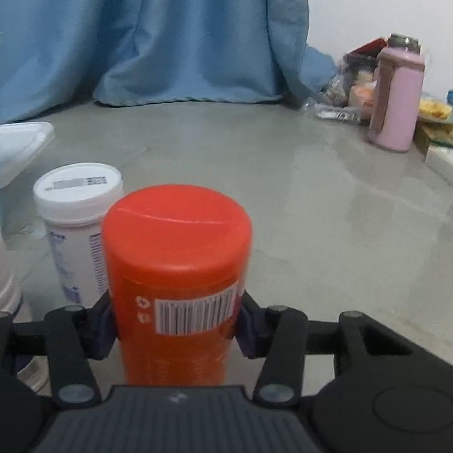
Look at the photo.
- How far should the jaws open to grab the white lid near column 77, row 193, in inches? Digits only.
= 1.9
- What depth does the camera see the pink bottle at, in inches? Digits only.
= 15.9
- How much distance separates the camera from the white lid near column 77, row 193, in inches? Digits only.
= 6.8
